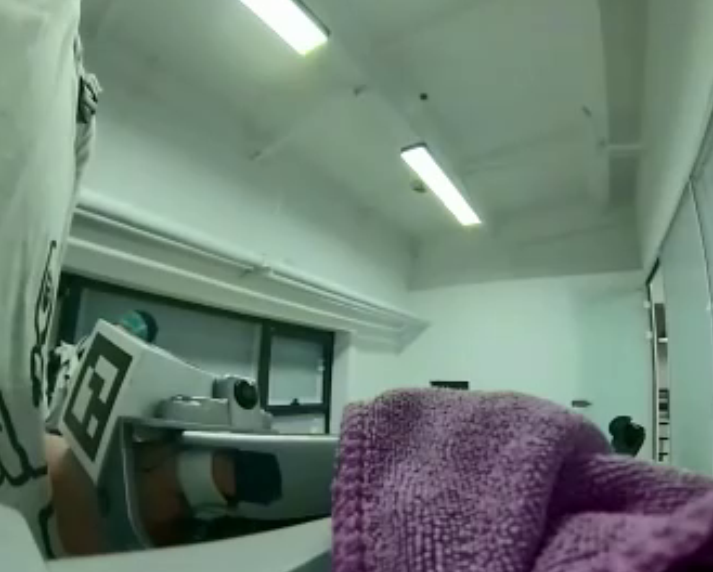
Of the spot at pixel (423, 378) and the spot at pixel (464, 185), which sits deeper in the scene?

the spot at pixel (423, 378)

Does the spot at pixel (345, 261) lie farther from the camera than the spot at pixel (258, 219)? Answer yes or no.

yes

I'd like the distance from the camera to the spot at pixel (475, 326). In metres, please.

4.16 m

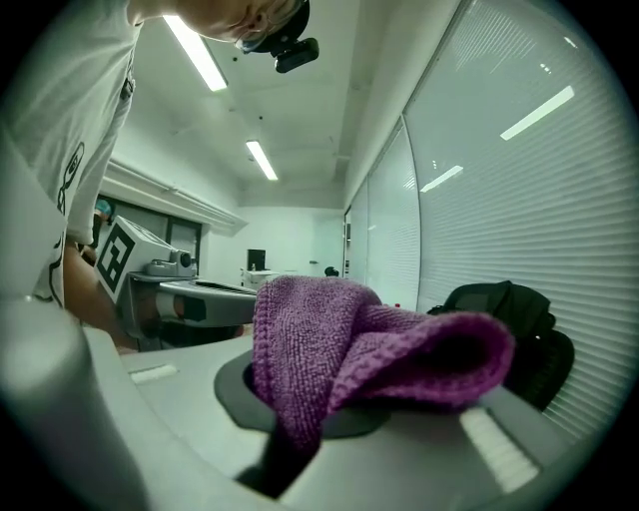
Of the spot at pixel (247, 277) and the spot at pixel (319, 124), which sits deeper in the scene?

the spot at pixel (247, 277)

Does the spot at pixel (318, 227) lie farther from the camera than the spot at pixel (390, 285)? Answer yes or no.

yes

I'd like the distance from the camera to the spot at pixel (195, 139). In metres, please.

2.21 m

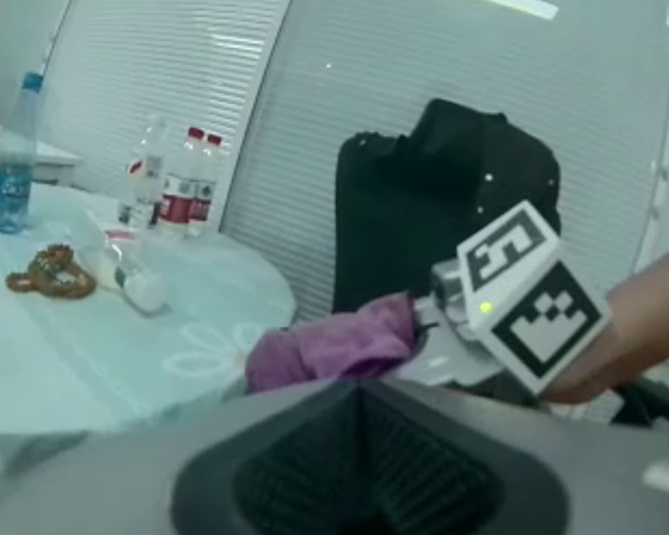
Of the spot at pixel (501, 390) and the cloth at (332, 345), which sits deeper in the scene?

the cloth at (332, 345)

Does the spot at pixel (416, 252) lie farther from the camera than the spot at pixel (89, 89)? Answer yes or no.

no

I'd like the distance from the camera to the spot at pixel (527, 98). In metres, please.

0.69 m

